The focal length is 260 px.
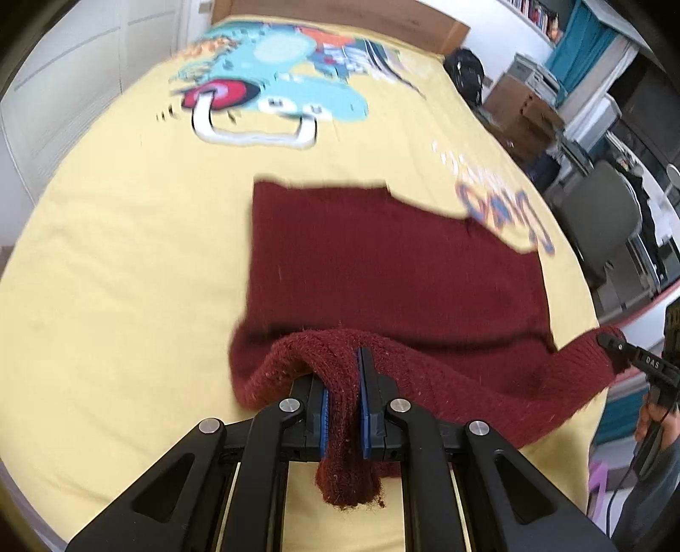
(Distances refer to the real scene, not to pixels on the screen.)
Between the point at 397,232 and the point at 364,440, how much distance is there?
29.9 cm

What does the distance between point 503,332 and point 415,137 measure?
1.632ft

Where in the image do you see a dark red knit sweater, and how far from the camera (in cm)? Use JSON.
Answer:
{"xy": [395, 271], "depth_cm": 29.8}

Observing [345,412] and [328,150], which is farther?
[328,150]

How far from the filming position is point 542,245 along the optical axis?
52.2 centimetres

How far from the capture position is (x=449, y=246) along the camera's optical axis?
0.355 m

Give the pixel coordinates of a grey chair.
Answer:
(595,212)

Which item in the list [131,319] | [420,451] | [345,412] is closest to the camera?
[420,451]

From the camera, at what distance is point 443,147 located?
57.7cm

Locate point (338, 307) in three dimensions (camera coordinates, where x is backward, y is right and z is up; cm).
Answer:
(-25.5, -0.4, -2.1)

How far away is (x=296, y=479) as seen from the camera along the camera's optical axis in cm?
19.1

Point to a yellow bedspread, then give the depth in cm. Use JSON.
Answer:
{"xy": [119, 263], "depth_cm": 23.1}

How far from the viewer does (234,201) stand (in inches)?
12.37

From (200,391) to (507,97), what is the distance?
88.11 inches

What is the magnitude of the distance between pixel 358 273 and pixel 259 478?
0.245 metres

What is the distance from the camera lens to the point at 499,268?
0.367m

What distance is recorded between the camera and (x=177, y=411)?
0.194m

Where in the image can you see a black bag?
[465,68]

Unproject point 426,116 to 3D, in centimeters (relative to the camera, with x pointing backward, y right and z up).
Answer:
(-67.9, 26.9, 54.3)

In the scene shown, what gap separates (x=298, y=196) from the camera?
1.021 feet

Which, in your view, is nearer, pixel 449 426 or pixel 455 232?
pixel 449 426
